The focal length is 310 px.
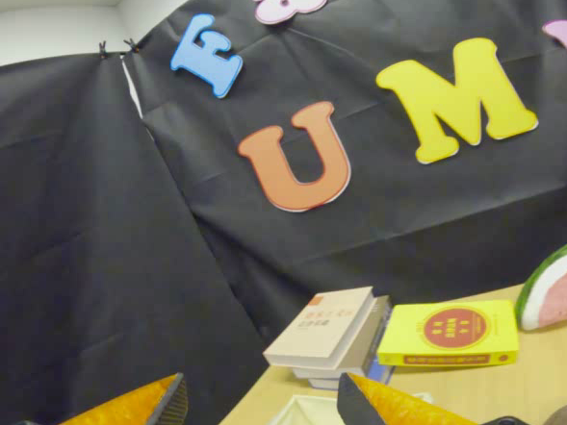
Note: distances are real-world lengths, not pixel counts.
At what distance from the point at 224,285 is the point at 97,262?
44.9cm

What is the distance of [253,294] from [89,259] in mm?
584

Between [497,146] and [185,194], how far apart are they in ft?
3.380

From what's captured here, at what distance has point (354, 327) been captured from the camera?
0.568 meters

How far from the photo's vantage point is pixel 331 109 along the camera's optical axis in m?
0.845

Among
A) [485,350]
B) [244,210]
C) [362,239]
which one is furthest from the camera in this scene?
[244,210]

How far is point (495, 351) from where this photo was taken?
0.371 m

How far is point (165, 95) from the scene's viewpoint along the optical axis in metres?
1.166

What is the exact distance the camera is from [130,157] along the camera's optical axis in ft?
3.479

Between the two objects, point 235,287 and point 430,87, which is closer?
point 430,87

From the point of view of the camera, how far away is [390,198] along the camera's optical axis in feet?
2.664

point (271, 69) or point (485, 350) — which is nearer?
point (485, 350)

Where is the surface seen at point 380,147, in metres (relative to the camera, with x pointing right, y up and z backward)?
(0.264, 0.206, -0.802)

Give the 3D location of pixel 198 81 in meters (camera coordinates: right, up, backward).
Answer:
(-0.318, 0.592, -1.071)

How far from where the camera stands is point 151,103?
46.19 inches

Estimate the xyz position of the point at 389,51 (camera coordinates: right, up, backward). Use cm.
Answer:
(29.3, 51.7, -70.8)

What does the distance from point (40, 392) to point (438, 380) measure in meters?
0.990

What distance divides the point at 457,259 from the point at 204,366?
0.866 metres

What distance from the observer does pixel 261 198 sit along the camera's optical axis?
1.006 metres

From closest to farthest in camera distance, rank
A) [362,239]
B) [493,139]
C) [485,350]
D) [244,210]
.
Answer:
1. [485,350]
2. [493,139]
3. [362,239]
4. [244,210]

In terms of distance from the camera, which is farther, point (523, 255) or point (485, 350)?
point (523, 255)

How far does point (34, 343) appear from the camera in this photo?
0.572 m

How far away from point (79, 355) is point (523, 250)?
1.289 m
